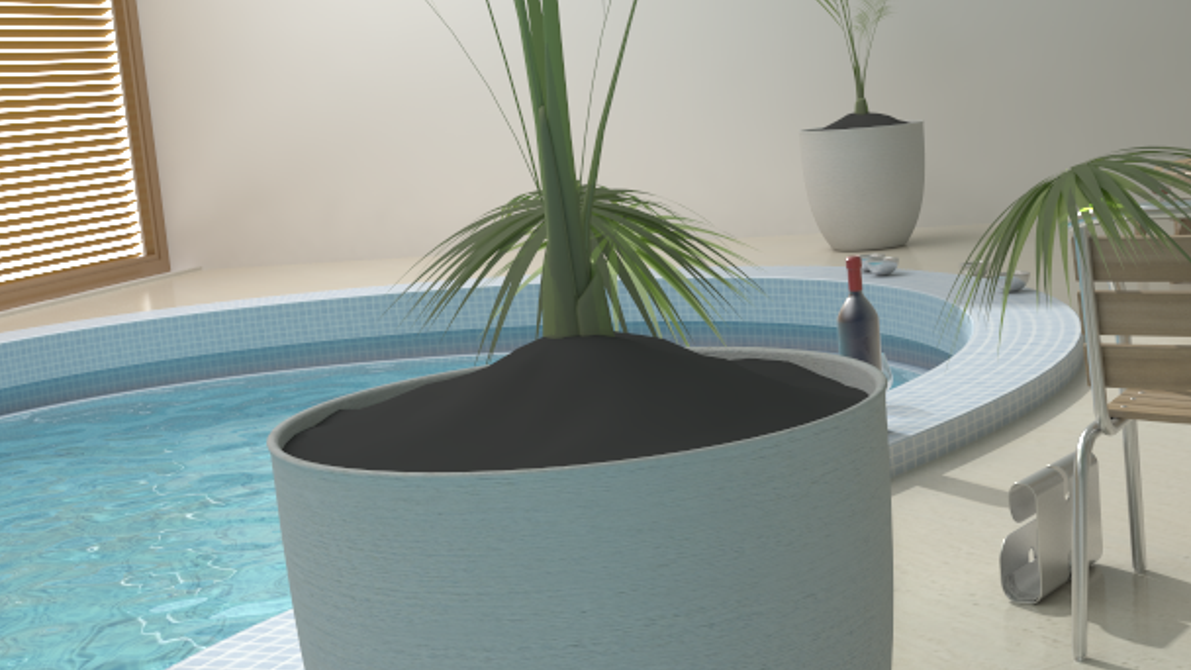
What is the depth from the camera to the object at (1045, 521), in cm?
319.4
